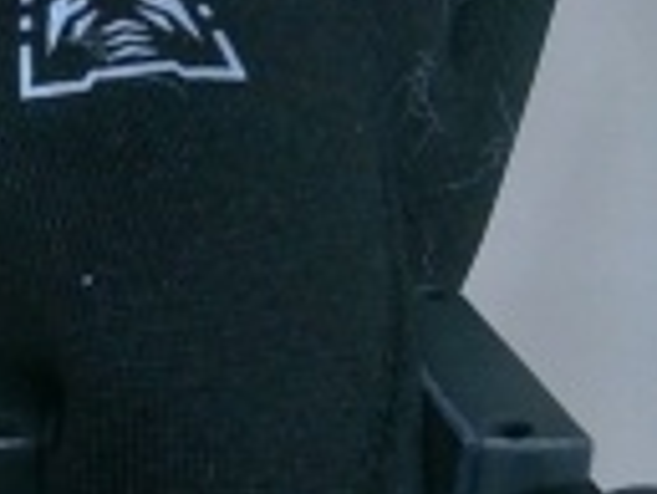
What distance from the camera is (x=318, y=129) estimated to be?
9.5 centimetres

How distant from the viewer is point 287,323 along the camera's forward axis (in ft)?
0.289

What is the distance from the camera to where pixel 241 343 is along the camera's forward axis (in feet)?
0.283

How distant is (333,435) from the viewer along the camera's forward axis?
8.5cm

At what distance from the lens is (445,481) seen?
3.44 inches

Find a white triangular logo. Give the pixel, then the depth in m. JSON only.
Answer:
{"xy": [124, 12], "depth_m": 0.094}

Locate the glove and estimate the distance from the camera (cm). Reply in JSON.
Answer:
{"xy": [175, 277], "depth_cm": 8.7}

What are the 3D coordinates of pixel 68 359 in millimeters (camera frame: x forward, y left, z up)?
(84, 20, -9)

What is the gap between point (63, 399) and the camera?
3.30 inches

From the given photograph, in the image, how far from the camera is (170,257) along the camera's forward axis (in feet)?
0.289

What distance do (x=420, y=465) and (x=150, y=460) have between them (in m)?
0.023

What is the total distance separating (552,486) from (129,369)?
0.033m

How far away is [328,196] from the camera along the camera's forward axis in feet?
0.306

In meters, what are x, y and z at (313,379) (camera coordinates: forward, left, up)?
(0.087, 0.001, -0.010)
